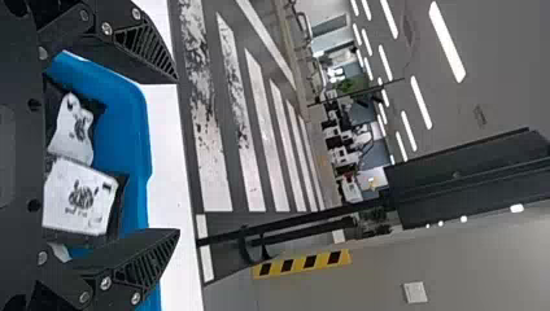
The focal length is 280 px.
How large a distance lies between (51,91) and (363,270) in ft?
7.074

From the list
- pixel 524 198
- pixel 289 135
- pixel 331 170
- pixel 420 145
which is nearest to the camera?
pixel 524 198

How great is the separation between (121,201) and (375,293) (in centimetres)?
209.4

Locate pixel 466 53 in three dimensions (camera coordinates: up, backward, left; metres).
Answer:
(1.325, -3.671, -2.458)

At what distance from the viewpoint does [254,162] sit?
3043 millimetres

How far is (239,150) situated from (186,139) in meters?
0.862

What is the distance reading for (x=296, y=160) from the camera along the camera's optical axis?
4.943 m

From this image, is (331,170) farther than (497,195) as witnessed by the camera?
Yes

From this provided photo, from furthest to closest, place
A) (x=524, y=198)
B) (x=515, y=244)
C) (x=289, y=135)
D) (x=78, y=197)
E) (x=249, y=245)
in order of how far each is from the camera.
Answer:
(x=289, y=135)
(x=249, y=245)
(x=515, y=244)
(x=524, y=198)
(x=78, y=197)

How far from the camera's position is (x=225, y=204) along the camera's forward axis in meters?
2.198

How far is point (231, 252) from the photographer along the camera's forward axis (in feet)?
6.887

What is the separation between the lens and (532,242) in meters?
1.743

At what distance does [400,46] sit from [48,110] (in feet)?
23.635

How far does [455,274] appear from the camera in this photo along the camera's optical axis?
72.79 inches

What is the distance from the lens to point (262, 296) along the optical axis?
223.6 centimetres

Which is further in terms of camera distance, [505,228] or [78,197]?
[505,228]

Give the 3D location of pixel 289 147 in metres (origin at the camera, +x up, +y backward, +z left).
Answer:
(0.122, -4.783, -0.178)

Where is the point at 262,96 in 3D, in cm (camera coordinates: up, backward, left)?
(83.0, -404.8, 24.0)

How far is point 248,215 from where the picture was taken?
254.7 cm

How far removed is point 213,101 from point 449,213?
6.440 feet

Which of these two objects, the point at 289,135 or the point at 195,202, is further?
the point at 289,135

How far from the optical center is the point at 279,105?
491.6 cm

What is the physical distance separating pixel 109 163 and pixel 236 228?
2.028 m
